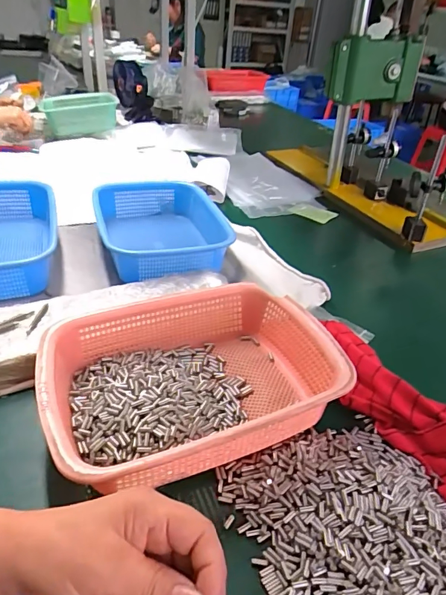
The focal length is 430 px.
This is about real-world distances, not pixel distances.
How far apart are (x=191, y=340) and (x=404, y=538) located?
313mm

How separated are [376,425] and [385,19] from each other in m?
0.922

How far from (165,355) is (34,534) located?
11.49 inches

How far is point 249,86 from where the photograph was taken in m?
1.880

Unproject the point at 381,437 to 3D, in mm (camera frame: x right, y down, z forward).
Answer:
(169, 148, 459)

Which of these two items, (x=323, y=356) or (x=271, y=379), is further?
(x=271, y=379)

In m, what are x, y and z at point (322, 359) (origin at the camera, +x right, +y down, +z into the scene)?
(0.107, 0.067, 0.465)

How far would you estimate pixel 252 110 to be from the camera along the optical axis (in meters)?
1.794

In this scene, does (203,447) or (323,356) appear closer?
(203,447)

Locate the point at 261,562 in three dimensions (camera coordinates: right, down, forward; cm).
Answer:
(3.1, 21.5, 35.1)

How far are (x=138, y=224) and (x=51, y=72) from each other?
44.40 inches

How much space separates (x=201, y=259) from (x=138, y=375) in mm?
247

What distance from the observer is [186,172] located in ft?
3.879

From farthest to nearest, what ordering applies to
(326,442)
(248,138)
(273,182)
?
(248,138)
(273,182)
(326,442)

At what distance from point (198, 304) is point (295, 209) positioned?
501 millimetres

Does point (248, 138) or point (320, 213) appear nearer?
point (320, 213)

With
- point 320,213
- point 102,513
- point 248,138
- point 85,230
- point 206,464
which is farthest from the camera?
point 248,138

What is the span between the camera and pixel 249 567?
34.8 cm

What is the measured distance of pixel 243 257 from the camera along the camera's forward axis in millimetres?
794

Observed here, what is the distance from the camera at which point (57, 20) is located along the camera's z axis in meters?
1.567

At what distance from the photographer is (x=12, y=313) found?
0.530 meters

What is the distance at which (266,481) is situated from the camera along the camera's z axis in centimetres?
39.9

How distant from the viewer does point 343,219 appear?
0.956 metres
